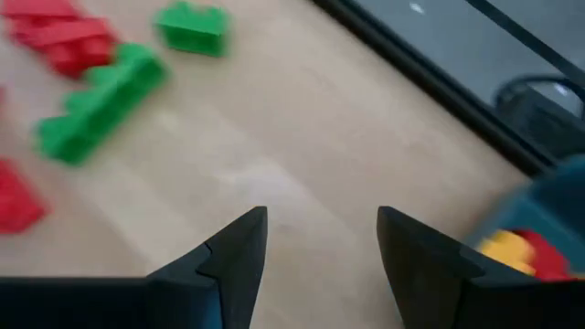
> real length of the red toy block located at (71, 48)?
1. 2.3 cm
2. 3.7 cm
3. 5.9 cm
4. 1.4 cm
3
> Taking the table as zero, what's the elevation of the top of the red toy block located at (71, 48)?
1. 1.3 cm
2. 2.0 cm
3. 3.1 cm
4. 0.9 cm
3
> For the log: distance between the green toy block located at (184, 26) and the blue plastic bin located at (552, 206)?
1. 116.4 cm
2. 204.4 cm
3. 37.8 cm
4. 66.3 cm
3
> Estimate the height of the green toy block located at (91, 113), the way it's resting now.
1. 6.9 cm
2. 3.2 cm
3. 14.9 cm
2
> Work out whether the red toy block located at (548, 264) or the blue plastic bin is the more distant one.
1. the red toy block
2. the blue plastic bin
2
